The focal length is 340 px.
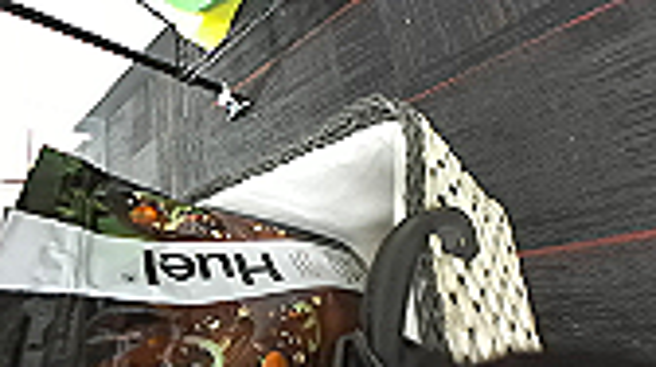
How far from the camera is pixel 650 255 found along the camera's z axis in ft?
0.934

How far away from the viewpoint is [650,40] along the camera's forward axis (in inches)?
11.50

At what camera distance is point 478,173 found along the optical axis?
1.215ft

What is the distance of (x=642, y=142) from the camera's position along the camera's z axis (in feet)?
0.941

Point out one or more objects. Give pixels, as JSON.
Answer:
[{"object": "white cloth liner", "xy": [322, 189]}]
